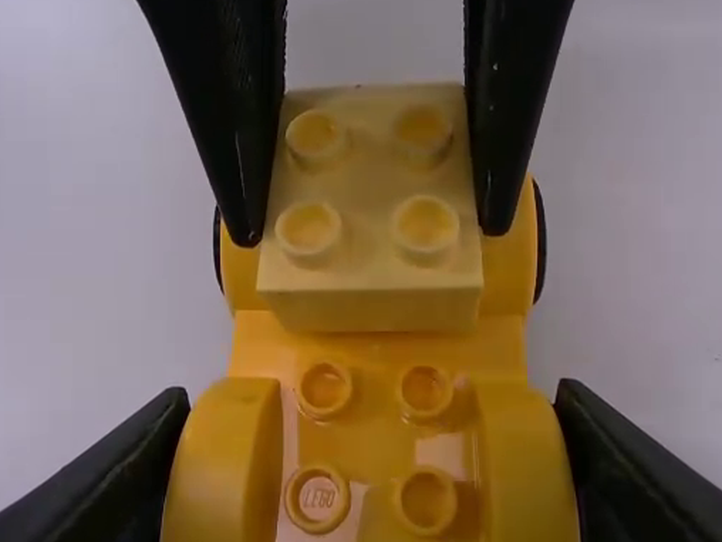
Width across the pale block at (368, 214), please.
3.3 centimetres
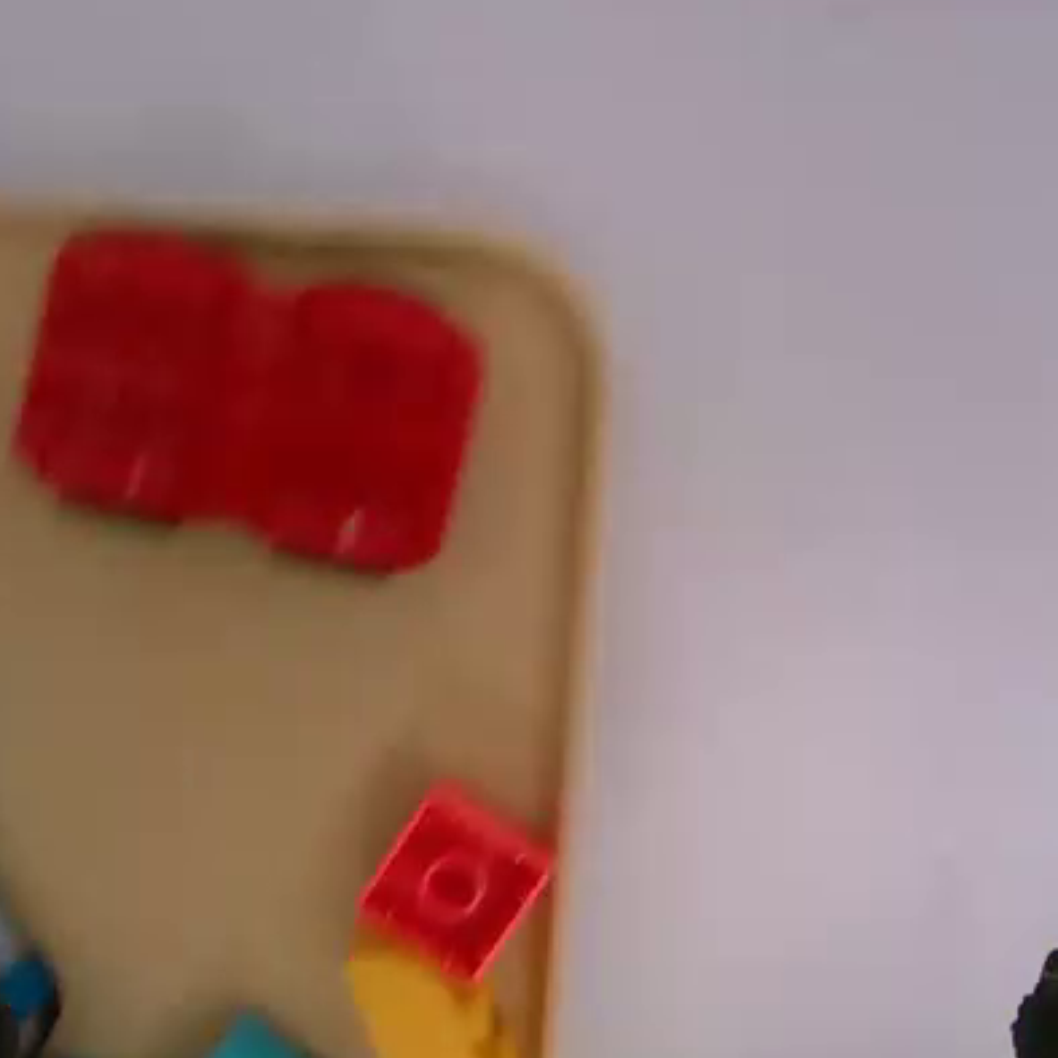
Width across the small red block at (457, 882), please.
3.3 centimetres
